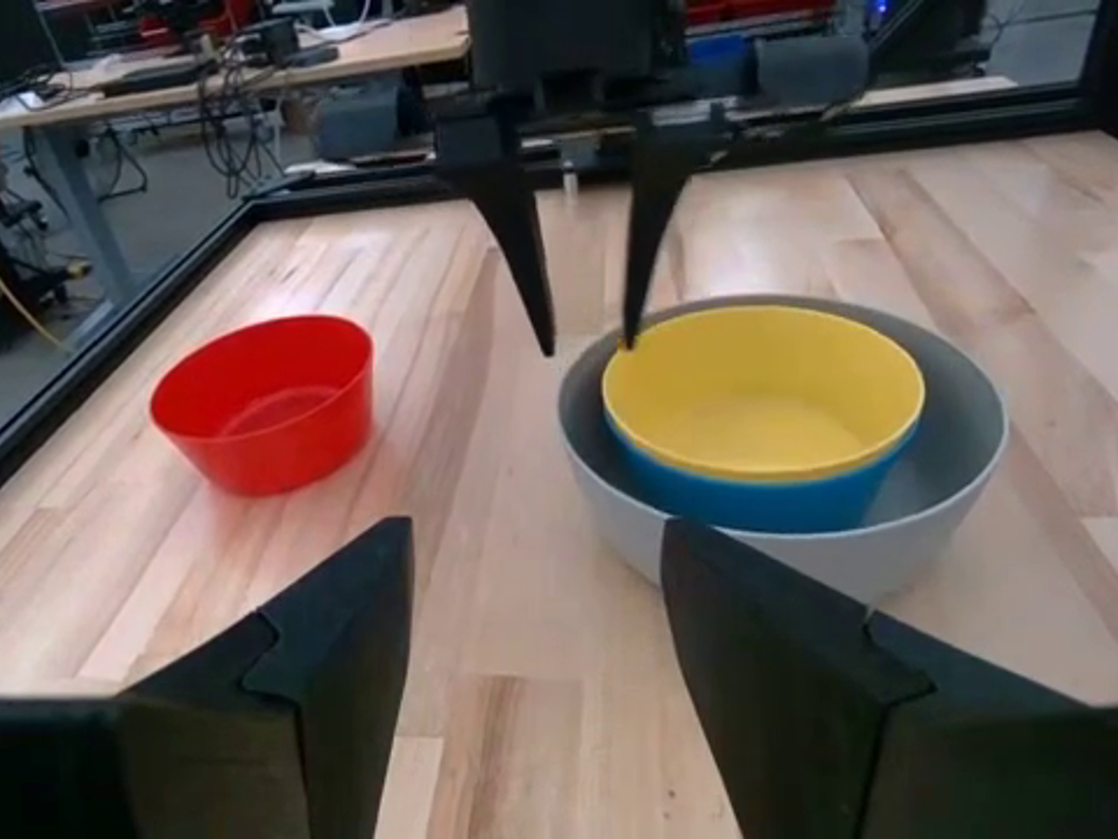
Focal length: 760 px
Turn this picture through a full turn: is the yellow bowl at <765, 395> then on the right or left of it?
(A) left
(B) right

B

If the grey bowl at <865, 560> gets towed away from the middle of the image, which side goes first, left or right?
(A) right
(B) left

A

